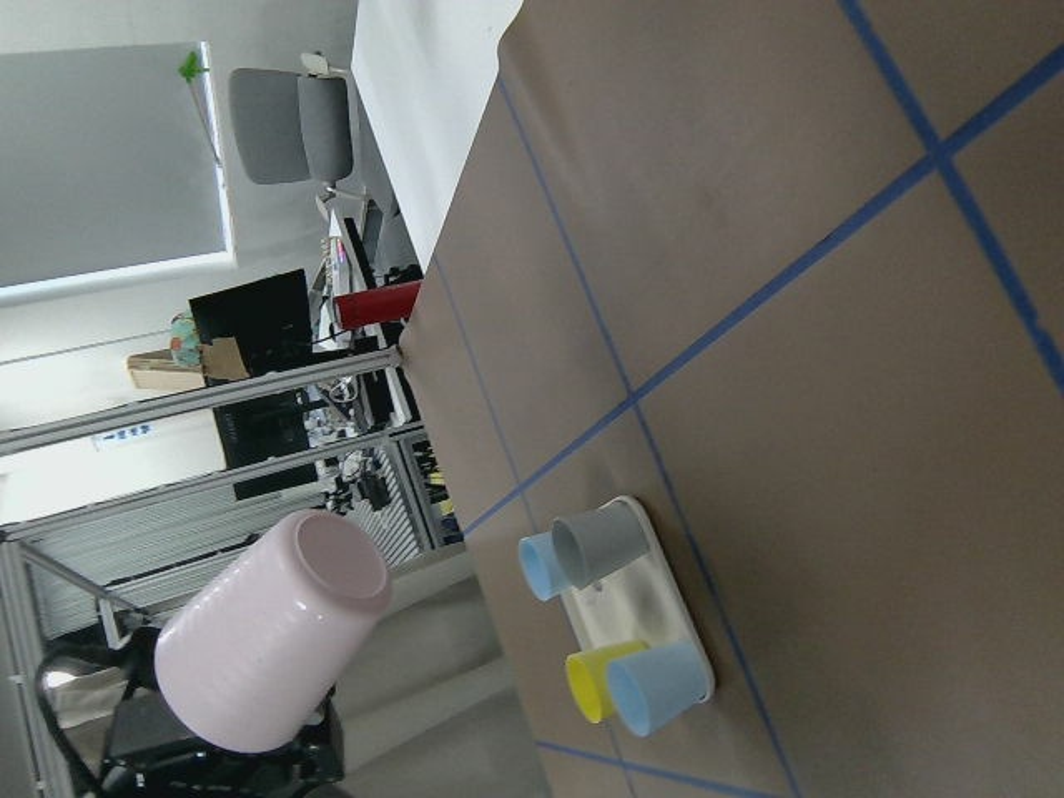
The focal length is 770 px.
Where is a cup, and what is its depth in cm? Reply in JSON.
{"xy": [655, 682], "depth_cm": 73.3}
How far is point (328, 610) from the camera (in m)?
0.32
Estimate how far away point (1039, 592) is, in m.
0.42
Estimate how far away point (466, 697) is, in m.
1.93
